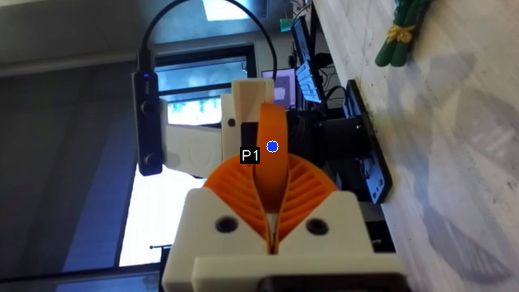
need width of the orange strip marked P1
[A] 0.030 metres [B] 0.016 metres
B
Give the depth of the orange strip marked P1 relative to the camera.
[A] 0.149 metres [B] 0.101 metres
A
